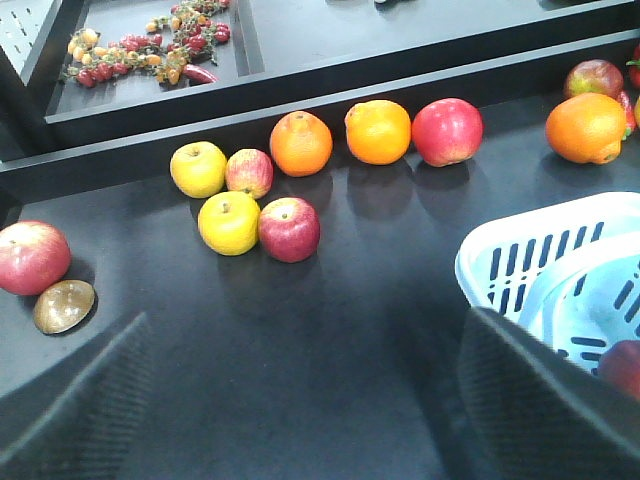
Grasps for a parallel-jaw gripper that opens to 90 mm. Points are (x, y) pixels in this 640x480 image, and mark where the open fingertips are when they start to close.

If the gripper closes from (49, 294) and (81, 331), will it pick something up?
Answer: Yes

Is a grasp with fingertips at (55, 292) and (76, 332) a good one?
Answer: Yes

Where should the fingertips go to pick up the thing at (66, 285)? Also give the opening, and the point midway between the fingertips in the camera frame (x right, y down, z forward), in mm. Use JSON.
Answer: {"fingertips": [[32, 332], [100, 285]], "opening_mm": 89, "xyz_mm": [-294, 111, 609]}

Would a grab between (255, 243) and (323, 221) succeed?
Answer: Yes

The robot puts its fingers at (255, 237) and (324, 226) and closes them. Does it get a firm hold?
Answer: Yes

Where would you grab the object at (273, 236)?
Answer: [[254, 240], [325, 224]]

